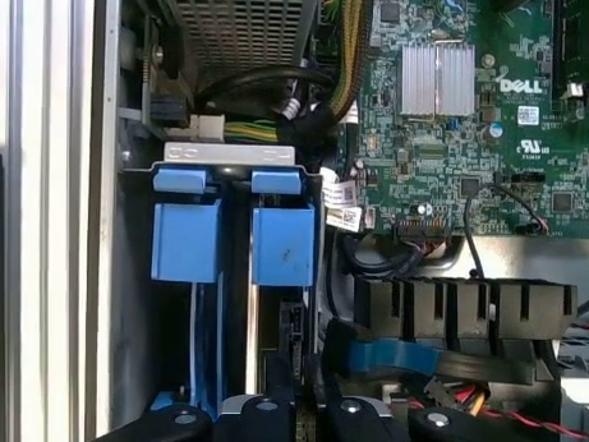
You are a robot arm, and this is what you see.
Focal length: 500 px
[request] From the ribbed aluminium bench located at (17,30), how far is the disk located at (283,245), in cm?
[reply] approximately 27.0 cm
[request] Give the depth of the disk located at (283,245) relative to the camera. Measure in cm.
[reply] approximately 17.2 cm
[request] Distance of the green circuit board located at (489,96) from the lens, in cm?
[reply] approximately 31.8 cm
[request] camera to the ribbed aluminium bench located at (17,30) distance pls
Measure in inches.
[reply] approximately 12.6 in
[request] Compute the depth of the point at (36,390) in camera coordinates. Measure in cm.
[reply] approximately 32.3 cm
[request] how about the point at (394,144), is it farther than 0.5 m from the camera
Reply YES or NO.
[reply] NO
